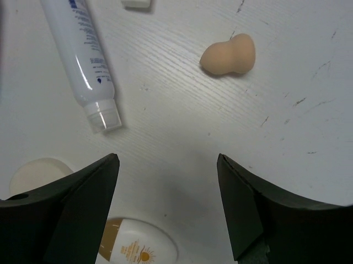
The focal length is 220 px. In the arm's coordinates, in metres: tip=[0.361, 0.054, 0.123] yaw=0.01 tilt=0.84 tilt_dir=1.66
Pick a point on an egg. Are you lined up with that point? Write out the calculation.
Egg: at (226, 56)
Going straight down, the gripper lands at: (179, 144)
Offset right in the image: about 0.049 m
Offset up in the image: about 0.092 m
Image right, in the arm's axes = (cos(yaw), sin(yaw)) = (cos(0.01), sin(0.01)) = (1.000, 0.010)
Image up, in the arm's axes = (-sin(yaw), cos(yaw)) = (-0.010, 1.000)
Move = offset right * image right + offset up * image up = 0.049 * (1.000, 0.010) + 0.092 * (-0.010, 1.000) = (0.048, 0.092) m
Goal = tip + move = (0.361, 0.054) + (0.048, 0.092) = (0.409, 0.146) m
Distance to move = sqrt(0.048^2 + 0.092^2) = 0.104 m
Lined up (within 0.02 m)? 0.104 >= 0.02, so no
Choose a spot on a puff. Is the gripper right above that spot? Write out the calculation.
Puff: at (36, 176)
Going straight down, the gripper lands at: (179, 144)
Offset right in the image: about -0.181 m
Offset up in the image: about -0.043 m
Image right, in the arm's axes = (cos(yaw), sin(yaw)) = (cos(0.01), sin(0.01)) = (1.000, 0.010)
Image up, in the arm's axes = (-sin(yaw), cos(yaw)) = (-0.010, 1.000)
Move = offset right * image right + offset up * image up = -0.181 * (1.000, 0.010) + (-0.043) * (-0.010, 1.000) = (-0.181, -0.045) m
Goal = tip + move = (0.361, 0.054) + (-0.181, -0.045) = (0.180, 0.009) m
Distance to move = sqrt((-0.181)^2 + (-0.045)^2) = 0.187 m
Lined up (within 0.02 m)? 0.187 >= 0.02, so no
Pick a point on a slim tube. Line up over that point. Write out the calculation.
Slim tube: at (82, 60)
Going straight down, the gripper lands at: (179, 144)
Offset right in the image: about -0.096 m
Offset up in the image: about 0.088 m
Image right, in the arm's axes = (cos(yaw), sin(yaw)) = (cos(0.01), sin(0.01)) = (1.000, 0.010)
Image up, in the arm's axes = (-sin(yaw), cos(yaw)) = (-0.010, 1.000)
Move = offset right * image right + offset up * image up = -0.096 * (1.000, 0.010) + 0.088 * (-0.010, 1.000) = (-0.097, 0.087) m
Goal = tip + move = (0.361, 0.054) + (-0.097, 0.087) = (0.264, 0.141) m
Distance to move = sqrt((-0.097)^2 + 0.087^2) = 0.130 m
Lined up already (within 0.02 m)? 0.130 >= 0.02, so no
